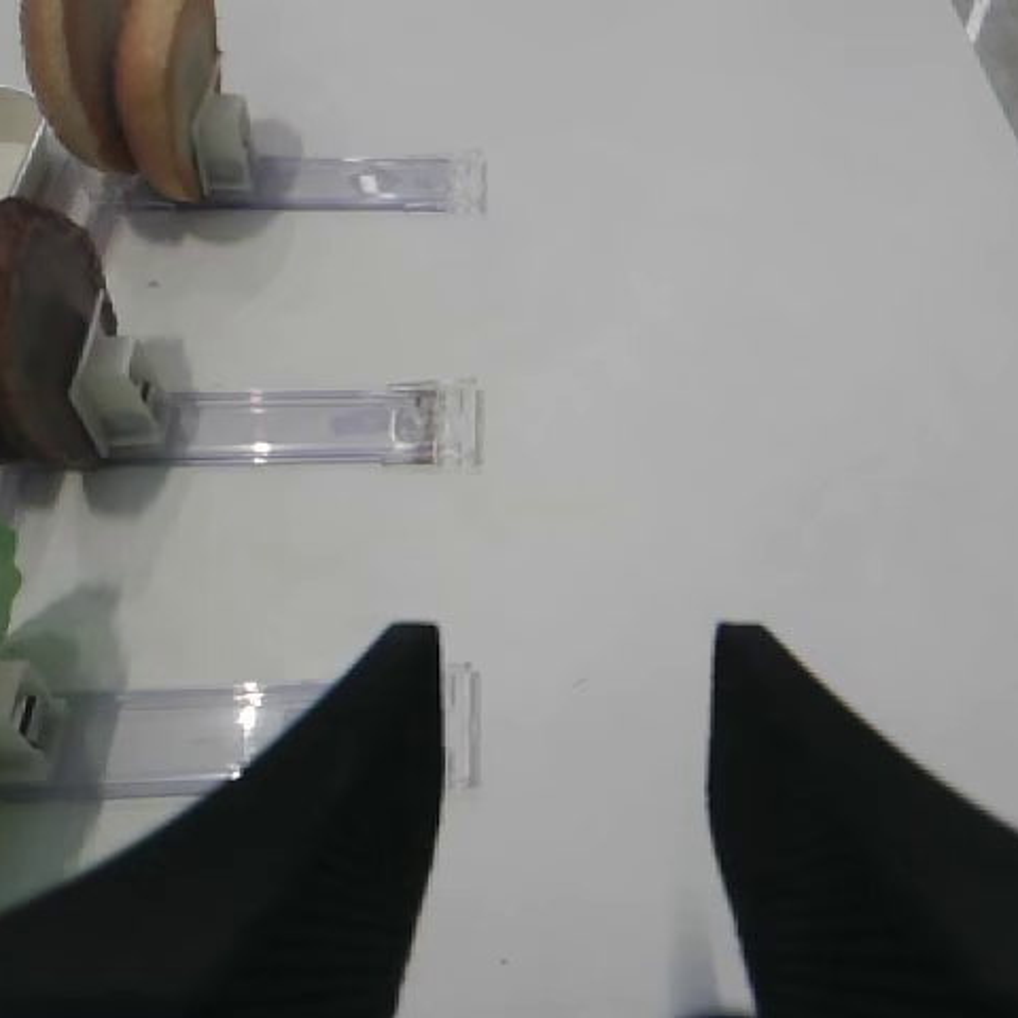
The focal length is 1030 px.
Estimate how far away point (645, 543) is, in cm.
38.0
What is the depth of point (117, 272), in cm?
45.3
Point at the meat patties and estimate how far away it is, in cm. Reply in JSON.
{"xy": [1, 327], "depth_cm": 31.8}
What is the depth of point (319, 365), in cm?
42.4
